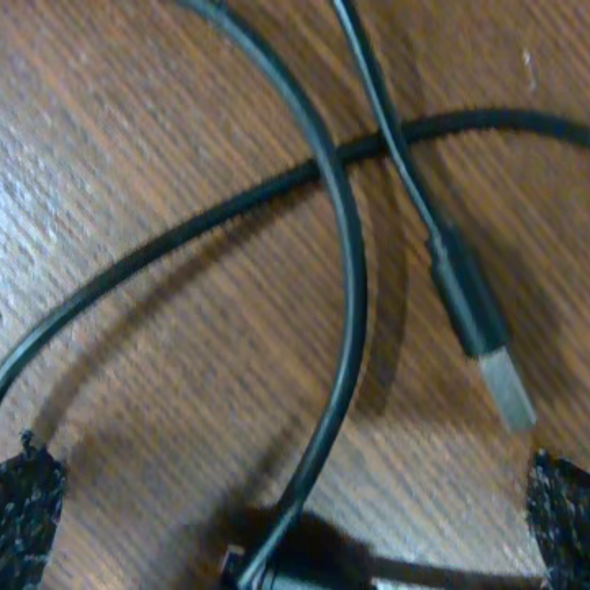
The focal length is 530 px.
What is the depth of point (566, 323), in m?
0.094
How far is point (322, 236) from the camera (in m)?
0.093
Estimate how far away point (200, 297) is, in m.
0.095
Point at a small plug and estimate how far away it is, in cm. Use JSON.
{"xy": [476, 317], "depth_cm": 8.9}
